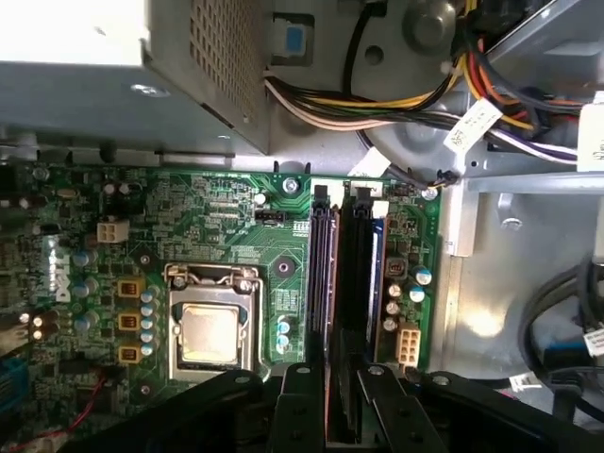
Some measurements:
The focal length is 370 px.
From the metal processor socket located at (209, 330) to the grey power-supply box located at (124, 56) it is 169 millimeters.
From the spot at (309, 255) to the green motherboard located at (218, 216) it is 53 millimeters.
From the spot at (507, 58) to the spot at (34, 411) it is 297 millimeters.
